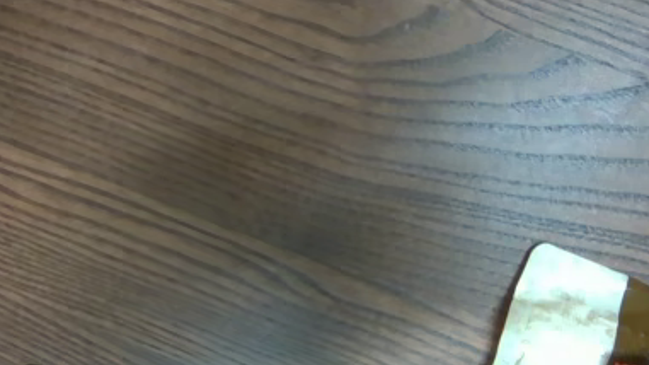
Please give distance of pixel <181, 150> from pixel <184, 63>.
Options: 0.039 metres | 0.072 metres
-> 0.039 metres
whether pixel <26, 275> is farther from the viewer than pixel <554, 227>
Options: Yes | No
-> Yes
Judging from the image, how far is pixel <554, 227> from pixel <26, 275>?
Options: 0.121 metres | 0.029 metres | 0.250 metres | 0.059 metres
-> 0.250 metres
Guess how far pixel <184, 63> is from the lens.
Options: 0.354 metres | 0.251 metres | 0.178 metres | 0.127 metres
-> 0.251 metres
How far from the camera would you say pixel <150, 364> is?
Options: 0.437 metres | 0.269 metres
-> 0.269 metres
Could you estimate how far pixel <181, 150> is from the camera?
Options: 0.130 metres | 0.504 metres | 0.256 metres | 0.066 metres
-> 0.256 metres
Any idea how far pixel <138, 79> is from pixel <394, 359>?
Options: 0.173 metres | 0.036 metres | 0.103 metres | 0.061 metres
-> 0.173 metres
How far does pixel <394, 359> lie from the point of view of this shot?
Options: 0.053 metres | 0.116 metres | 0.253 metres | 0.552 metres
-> 0.253 metres
